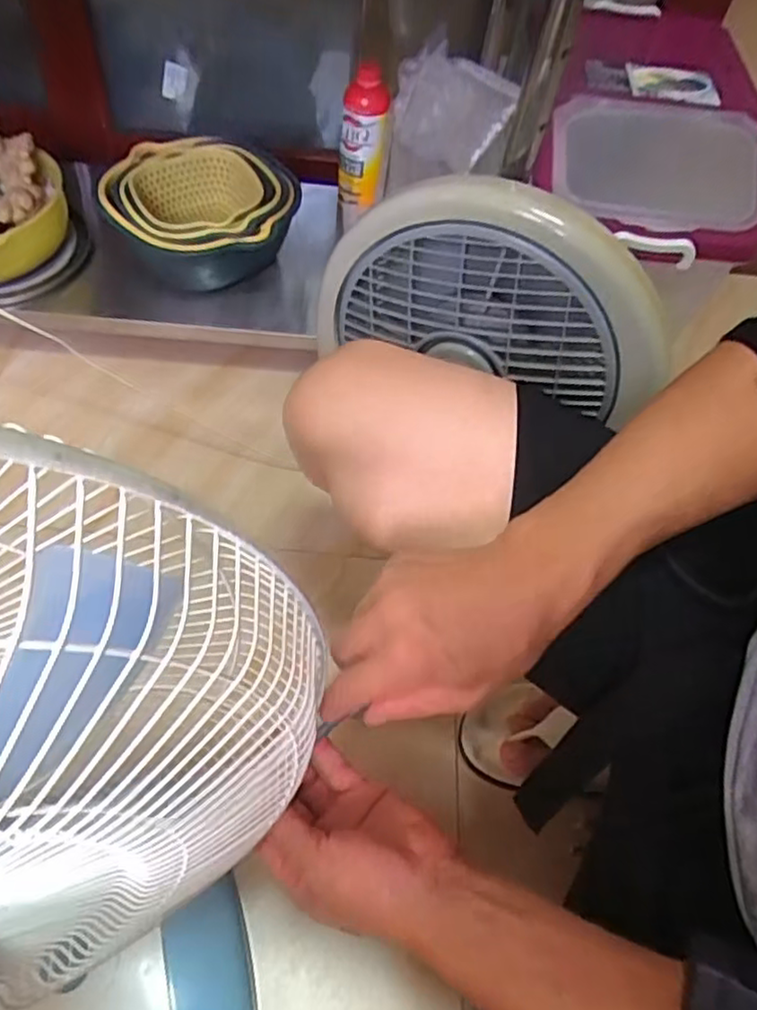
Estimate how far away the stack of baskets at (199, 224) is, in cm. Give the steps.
Edge pixels: (96, 199), (301, 199)
Physical size ≈ 27.0 cm
Apparent size = 301 - 96 = 205 px
Focal length ≈ 670 px
Distance = focal length · physical size / apparent size = 670 · 27.0 / 205 = 88.2 cm
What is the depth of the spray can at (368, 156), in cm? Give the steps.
Edge pixels: (369, 60), (354, 223)
Physical size ≈ 23.0 cm
Apparent size = √((369 - 354)² + (223 - 60)²) = 164 px
Distance = focal length · physical size / apparent size = 670 · 23.0 / 164 = 94.0 cm
